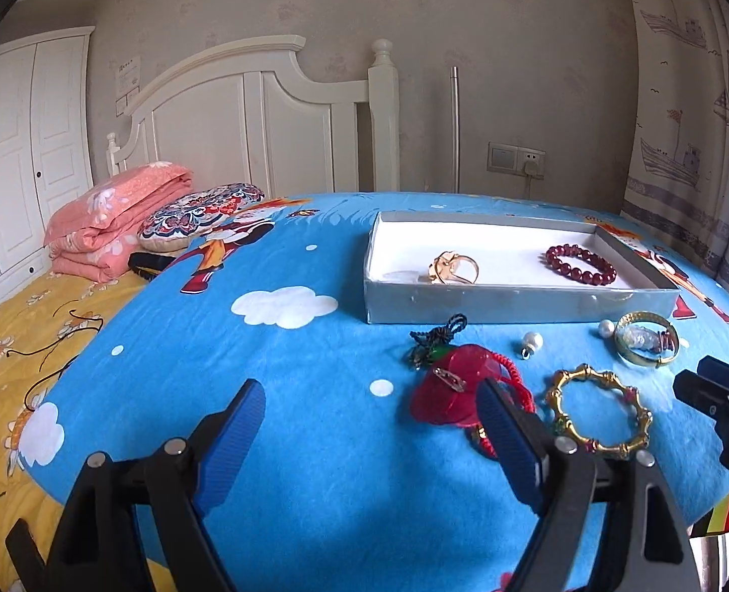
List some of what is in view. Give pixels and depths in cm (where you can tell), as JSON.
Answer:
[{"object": "blue cartoon cloth", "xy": [281, 363], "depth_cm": 18.2}, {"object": "curtain", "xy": [694, 111]}, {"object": "gold bamboo bangle", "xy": [600, 408]}, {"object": "yellow quilt", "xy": [14, 343]}, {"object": "dark red bead bracelet", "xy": [580, 264]}, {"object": "grey tray", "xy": [517, 301], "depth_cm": 19.2}]

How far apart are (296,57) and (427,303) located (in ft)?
3.301

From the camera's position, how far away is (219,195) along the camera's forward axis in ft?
2.331

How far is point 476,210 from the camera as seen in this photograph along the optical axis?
46.3 cm

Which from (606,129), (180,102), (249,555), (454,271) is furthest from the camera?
(180,102)

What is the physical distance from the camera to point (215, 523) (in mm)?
94

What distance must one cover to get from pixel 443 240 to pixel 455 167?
0.543 meters

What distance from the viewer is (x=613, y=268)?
24.8cm

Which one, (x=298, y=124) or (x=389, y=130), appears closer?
(x=389, y=130)

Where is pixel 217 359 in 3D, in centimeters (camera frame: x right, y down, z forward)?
(-9.8, 4.1, 18.6)

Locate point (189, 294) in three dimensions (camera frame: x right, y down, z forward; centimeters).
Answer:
(-16.8, -0.2, 26.5)

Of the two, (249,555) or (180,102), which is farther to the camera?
(180,102)

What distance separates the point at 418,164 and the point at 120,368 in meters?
0.885

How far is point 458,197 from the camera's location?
52.2 cm

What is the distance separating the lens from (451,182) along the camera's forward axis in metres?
0.857

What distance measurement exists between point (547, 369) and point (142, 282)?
0.896m

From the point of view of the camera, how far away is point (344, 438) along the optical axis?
0.445ft

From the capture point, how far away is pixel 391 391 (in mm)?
160
